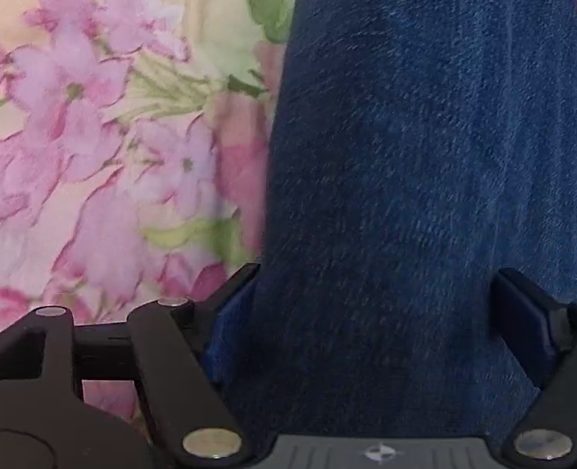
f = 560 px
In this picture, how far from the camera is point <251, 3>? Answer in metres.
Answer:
about 0.215 metres
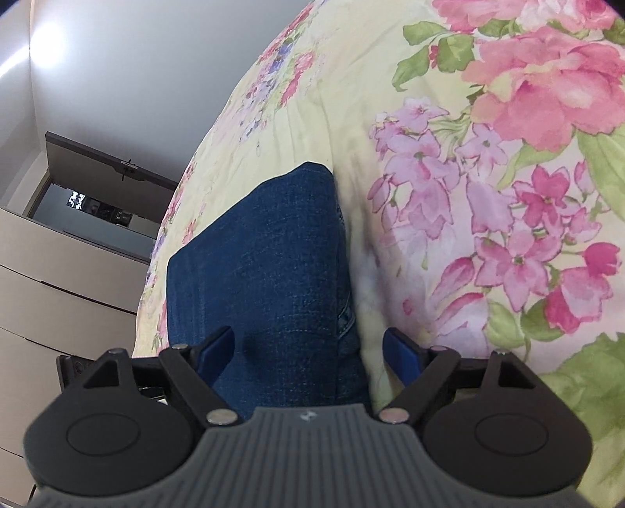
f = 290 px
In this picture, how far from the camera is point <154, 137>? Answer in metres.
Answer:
about 2.153 metres
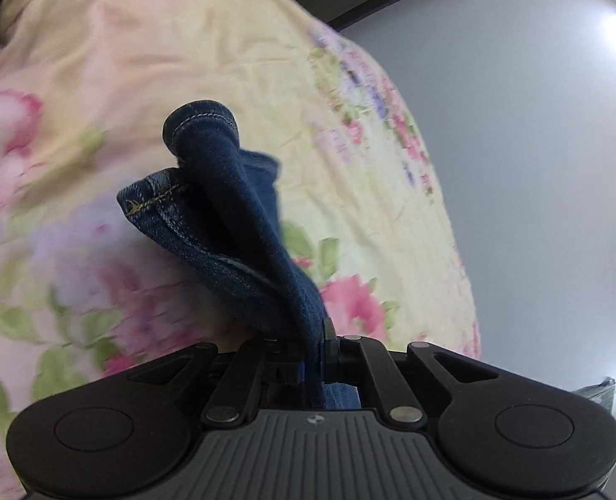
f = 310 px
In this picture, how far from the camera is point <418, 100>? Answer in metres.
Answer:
about 1.790 metres
